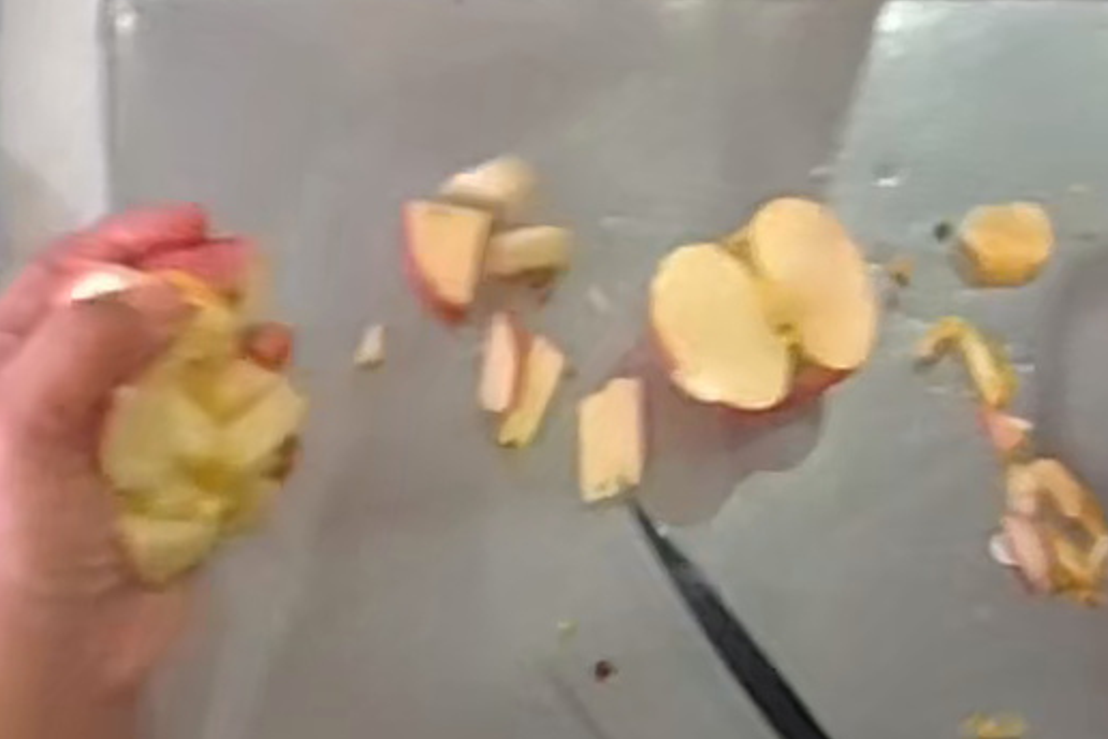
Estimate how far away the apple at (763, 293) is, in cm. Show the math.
Endpoints: (659, 364), (868, 261)
Real span ~ 8.7 cm
Apparent span = sqrt((868 - 659)**2 + (364 - 261)**2) = 233 px
Focal length ~ 1540 px
Distance from the camera = focal length * real span / apparent span = 1540 * 8.7 / 233 = 57.5 cm
